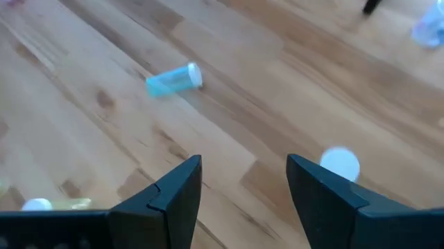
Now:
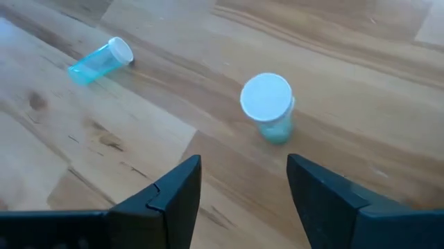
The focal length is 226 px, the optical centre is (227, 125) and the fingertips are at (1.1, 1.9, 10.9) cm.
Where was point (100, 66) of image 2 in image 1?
[175, 85]
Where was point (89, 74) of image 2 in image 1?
[162, 89]
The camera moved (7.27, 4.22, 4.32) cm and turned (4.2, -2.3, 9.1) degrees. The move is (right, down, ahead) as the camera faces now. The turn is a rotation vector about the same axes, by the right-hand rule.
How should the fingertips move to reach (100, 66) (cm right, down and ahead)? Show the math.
Same point in image 1: (175, 85)
Lens distortion: small
With the camera's turn undone = (175, 85) rotated by (-4.2, 2.3, -9.1) degrees = (181, 110)
Disparity in x = 181 − 100 = 81 px
Pixels from centre = 181 − 227 = -46 px
Depth = (focal length × move right − pixels from centre × move ahead) ÷ disparity = (226 × 7.27 − (-46) × 4.32) ÷ 81 = (1643.02 − (-198.72)) ÷ 81 = 1841.74 ÷ 81 = 22.7 cm
Right of the camera = (x − centre x) × depth ÷ focal length = (100 − 227) × 22.7 ÷ 226 = -12.8 cm
Down from the camera = (y − centre y) × depth ÷ focal length = (66 − 125) × 22.7 ÷ 226 = -5.9 cm
Offset = (right, down, depth) − fingertips = (-12.8, -5.9, 22.7) − (1.1, 1.9, 10.9) = (-13.9, -7.8, 11.8) cm
Between the fingers? no
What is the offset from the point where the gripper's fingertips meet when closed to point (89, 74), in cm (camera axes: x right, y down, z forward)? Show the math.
Same point in image 1: (162, 89)
Lens distortion: small
With the camera's turn undone = (162, 89) rotated by (-4.2, 2.3, -9.1) degrees = (169, 116)
Disparity in x = 169 − 89 = 80 px
Pixels from centre = 169 − 227 = -58 px
Depth = (focal length × move right − pixels from centre × move ahead) ÷ disparity = (226 × 7.27 − (-58) × 4.32) ÷ 80 = (1643.02 − (-250.56)) ÷ 80 = 1893.58 ÷ 80 = 23.7 cm
Right of the camera = (x − centre x) × depth ÷ focal length = (89 − 227) × 23.7 ÷ 226 = -14.5 cm
Down from the camera = (y − centre y) × depth ÷ focal length = (74 − 125) × 23.7 ÷ 226 = -5.3 cm
Offset = (right, down, depth) − fingertips = (-14.5, -5.3, 23.7) − (1.1, 1.9, 10.9) = (-15.6, -7.2, 12.8) cm
Between the fingers? no
